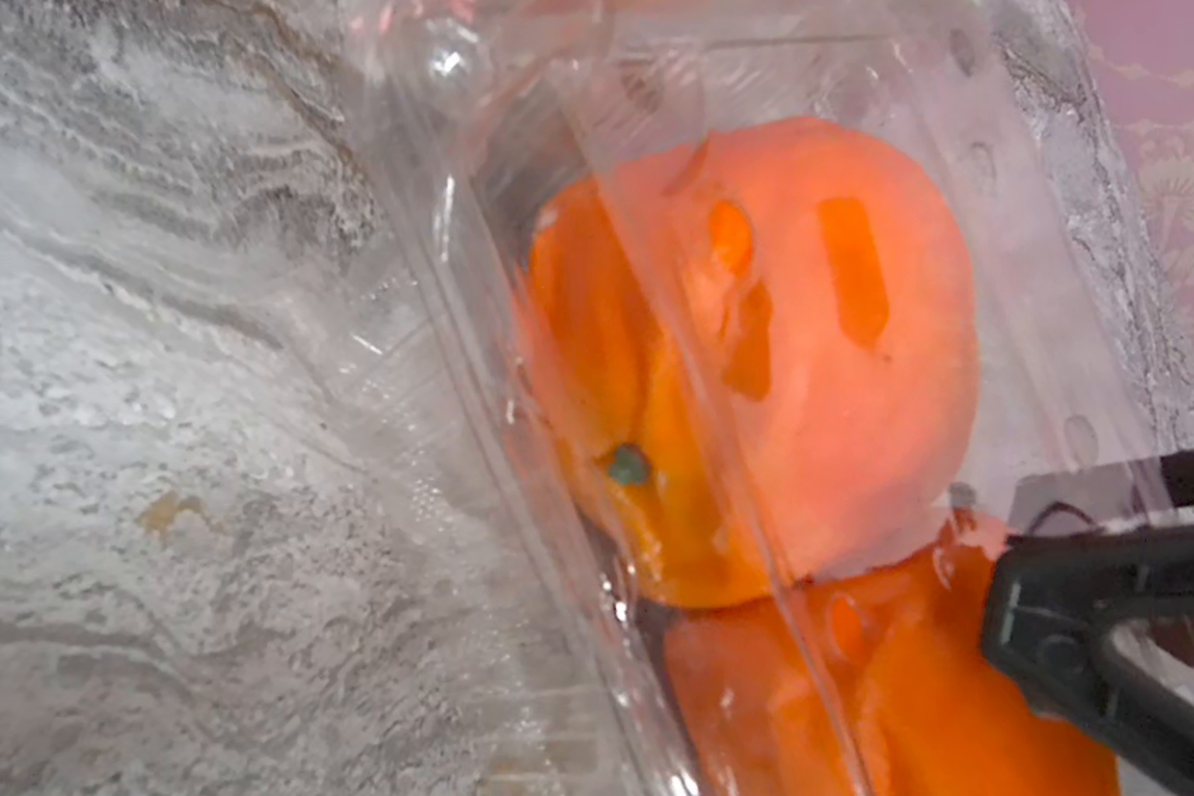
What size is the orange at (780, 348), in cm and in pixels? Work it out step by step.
Real size: about 7.3 cm
Edges: (548, 427), (974, 284)
Size in the image = sqrt((974 - 548)^2 + (427 - 284)^2) = 449 px
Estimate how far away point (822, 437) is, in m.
0.138
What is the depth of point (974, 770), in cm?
13.6
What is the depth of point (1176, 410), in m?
0.391
